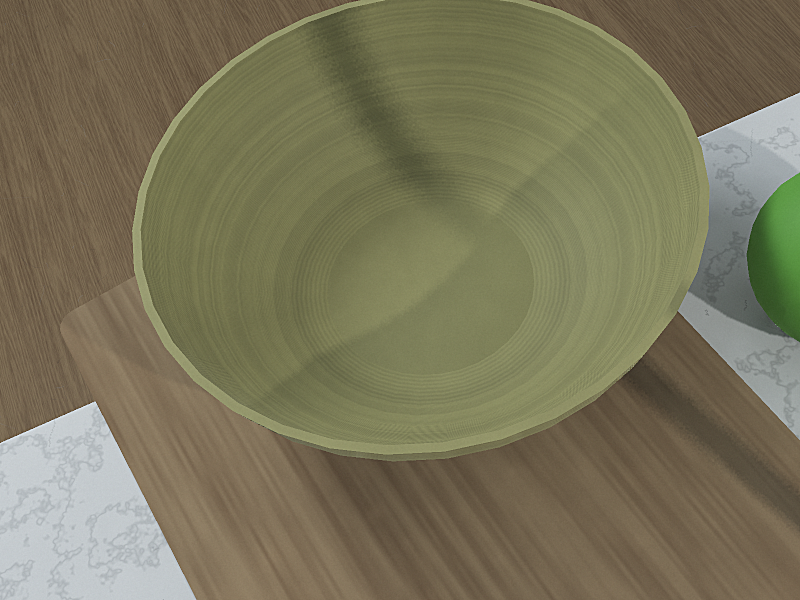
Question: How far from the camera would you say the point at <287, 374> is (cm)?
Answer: 38.5 cm, roughly.

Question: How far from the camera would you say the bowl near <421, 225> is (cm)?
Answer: 42.9 cm, roughly.

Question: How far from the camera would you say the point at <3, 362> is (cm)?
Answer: 117.6 cm, roughly.

